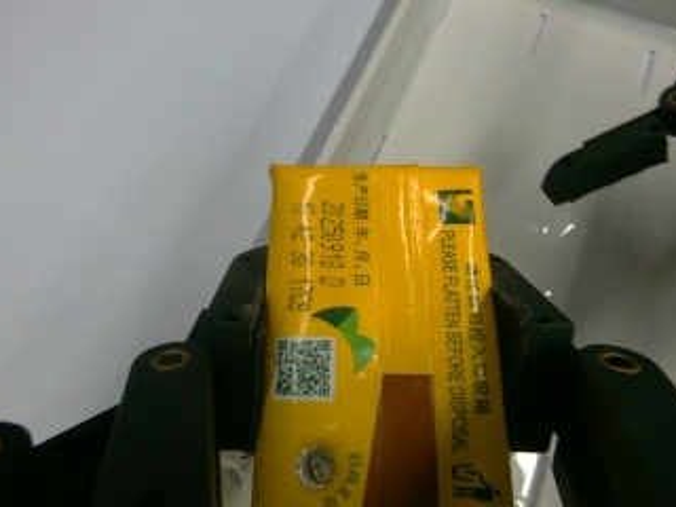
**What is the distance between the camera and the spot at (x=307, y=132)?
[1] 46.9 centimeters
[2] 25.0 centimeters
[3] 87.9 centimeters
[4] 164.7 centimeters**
[2] 25.0 centimeters

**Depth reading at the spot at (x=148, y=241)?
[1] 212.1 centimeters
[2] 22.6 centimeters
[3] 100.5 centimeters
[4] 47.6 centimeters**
[2] 22.6 centimeters

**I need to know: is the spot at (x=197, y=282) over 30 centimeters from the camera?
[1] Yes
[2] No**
[2] No

